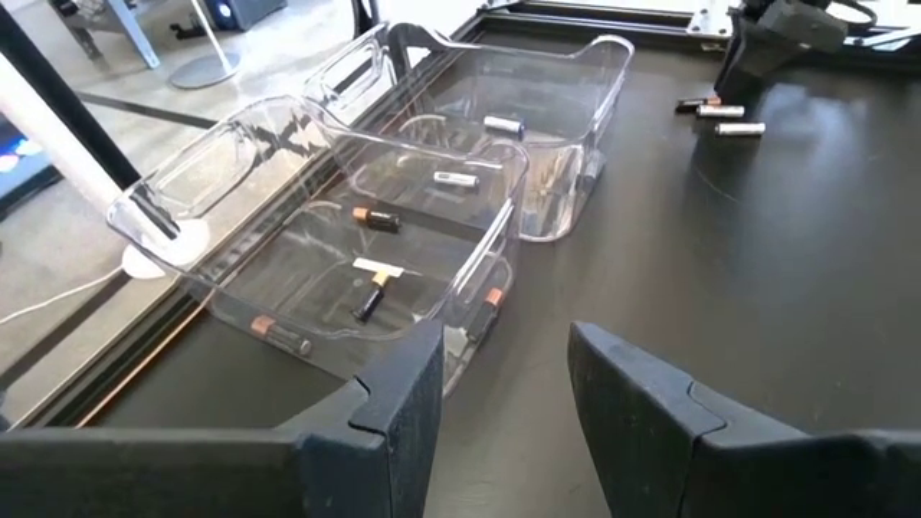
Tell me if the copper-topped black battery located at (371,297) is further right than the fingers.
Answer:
No.
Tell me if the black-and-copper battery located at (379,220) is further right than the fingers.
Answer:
No.
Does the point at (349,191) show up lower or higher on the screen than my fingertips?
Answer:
Higher.
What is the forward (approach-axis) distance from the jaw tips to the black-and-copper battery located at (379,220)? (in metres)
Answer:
0.309 metres.
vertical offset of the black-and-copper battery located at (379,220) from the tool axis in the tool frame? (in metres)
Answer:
Down 0.051 metres.
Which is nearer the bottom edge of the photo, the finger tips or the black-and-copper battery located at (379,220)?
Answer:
The finger tips.
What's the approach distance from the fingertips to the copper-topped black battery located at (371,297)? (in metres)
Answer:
0.236 metres.
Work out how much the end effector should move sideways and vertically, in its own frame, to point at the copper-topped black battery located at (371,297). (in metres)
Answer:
Left 0.083 metres, down 0.093 metres.
